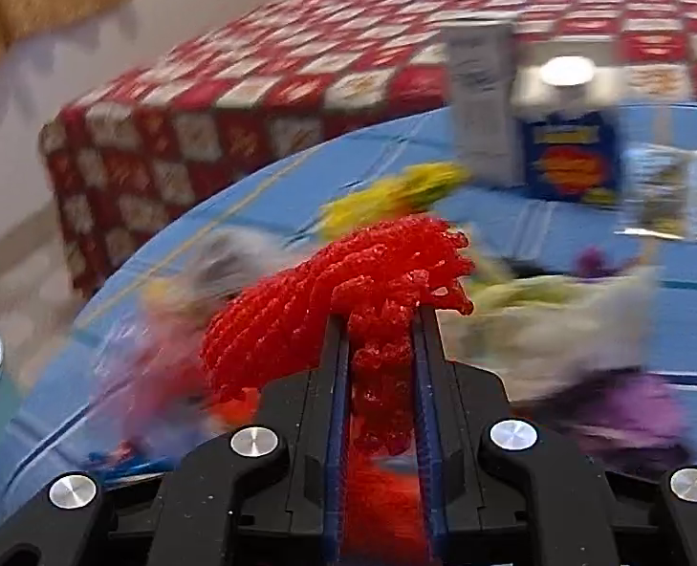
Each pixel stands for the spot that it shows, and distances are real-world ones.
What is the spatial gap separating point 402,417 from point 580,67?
330 millimetres

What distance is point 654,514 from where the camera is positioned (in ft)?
0.214

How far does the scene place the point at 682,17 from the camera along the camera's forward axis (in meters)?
0.718

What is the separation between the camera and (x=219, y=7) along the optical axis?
2.595 meters

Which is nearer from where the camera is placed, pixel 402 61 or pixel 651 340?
pixel 651 340

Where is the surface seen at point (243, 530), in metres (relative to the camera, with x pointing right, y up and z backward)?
(-0.013, -0.031, -0.068)

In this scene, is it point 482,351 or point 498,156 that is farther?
point 498,156

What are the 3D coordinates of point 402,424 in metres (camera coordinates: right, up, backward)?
(0.010, -0.028, -0.112)

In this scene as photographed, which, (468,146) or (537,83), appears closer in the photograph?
(537,83)

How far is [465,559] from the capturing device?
0.227 feet

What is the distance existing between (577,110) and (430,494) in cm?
35.2

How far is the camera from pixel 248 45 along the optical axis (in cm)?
116.0

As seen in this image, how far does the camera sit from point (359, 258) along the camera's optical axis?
0.382ft

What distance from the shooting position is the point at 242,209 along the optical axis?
18.99 inches

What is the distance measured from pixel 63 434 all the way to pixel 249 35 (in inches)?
45.96

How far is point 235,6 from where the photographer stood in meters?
2.692

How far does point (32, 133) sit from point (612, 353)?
2147mm

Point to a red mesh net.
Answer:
(352, 299)
